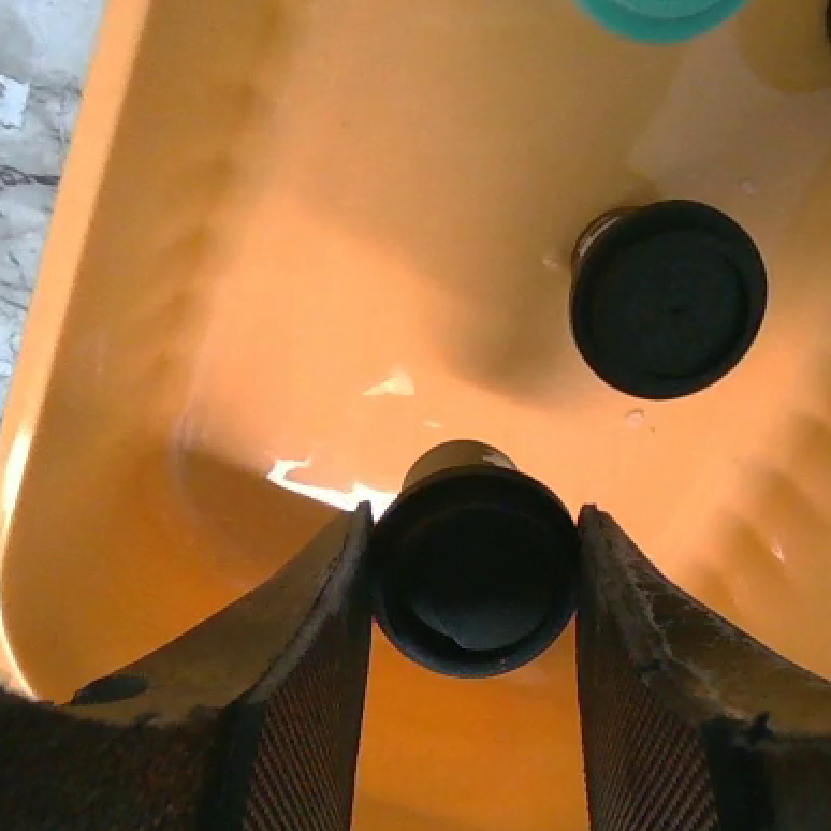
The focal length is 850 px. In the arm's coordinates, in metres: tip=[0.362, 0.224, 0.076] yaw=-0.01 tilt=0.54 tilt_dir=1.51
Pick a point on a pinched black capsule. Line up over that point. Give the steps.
Pinched black capsule: at (473, 570)
Where the gripper would land: (455, 536)
Error right in the picture ≈ 0.003 m
Error up in the picture ≈ 0.003 m
Picture right, in the arm's axes = (cos(yaw), sin(yaw)) = (cos(-0.01), sin(-0.01)) = (1.000, -0.010)
Picture up, in the arm's axes = (-sin(yaw), cos(yaw)) = (0.010, 1.000)
Move = error right × picture right + error up × picture up = 0.003 × (1.000, -0.010) + 0.003 × (0.010, 1.000) = (0.003, 0.003) m
New position = tip + move = (0.362, 0.224) + (0.003, 0.003) = (0.365, 0.227) m
Distance to move = √(0.003² + 0.003²) = 0.004 m
Lined up before the move (within 0.02 m)? 0.004 < 0.02, so yes
